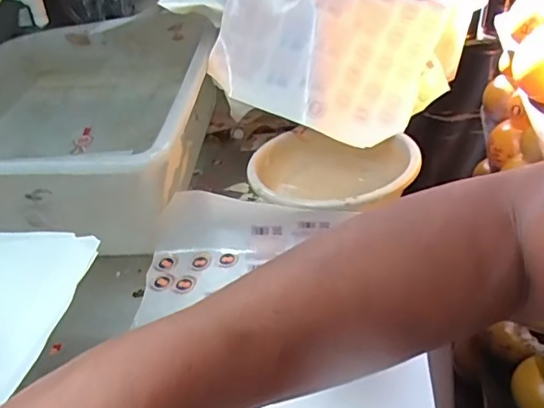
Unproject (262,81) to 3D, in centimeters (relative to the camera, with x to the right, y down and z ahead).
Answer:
(-1.3, -15.6, 68.5)

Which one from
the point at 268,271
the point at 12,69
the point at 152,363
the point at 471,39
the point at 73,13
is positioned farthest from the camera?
the point at 471,39

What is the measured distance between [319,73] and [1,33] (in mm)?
814

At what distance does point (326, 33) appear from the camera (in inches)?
26.33

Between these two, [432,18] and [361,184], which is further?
[432,18]

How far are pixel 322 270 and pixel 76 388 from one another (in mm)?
103

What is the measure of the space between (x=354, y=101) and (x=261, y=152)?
132 mm

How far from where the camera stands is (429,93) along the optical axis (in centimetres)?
72.2

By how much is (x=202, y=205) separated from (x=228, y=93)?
20.0cm

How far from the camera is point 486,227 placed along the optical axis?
0.801 feet

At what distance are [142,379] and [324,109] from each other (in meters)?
0.52

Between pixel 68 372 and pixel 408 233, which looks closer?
pixel 68 372

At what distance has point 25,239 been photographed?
0.44 m

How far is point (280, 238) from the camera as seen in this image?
0.59 meters

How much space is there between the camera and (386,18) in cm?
68.1

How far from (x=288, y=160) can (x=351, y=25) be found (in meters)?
0.19

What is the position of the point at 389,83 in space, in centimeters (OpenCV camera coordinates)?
(15.1, -15.5, 68.8)

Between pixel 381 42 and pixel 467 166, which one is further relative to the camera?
pixel 467 166

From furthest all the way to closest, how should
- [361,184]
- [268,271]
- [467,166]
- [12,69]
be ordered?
1. [467,166]
2. [12,69]
3. [361,184]
4. [268,271]

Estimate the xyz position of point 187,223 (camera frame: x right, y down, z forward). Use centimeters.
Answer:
(-9.2, 2.2, 58.8)

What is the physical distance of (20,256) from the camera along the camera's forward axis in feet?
1.39

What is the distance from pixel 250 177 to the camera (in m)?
0.61

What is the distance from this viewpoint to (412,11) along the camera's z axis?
0.69 meters
